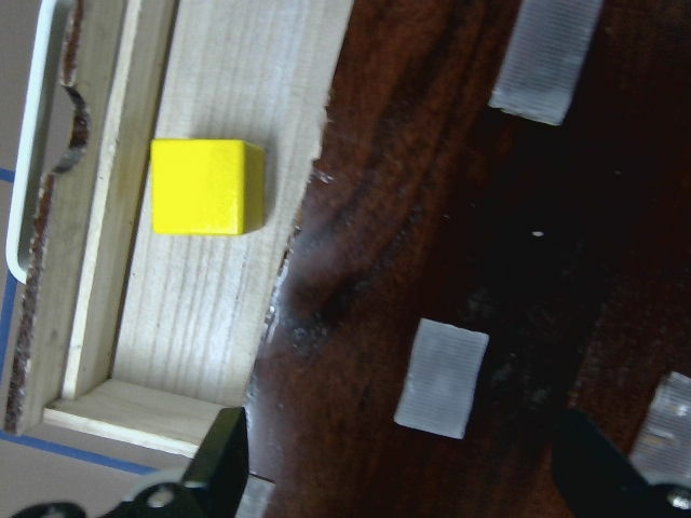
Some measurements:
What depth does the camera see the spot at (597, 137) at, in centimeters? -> 22.0
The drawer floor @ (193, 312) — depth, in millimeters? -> 315
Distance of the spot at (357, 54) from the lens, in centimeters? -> 21.4
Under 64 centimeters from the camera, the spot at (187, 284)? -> yes
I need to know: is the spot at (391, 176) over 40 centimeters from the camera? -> no
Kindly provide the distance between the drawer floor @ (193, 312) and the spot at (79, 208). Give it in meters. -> 0.092
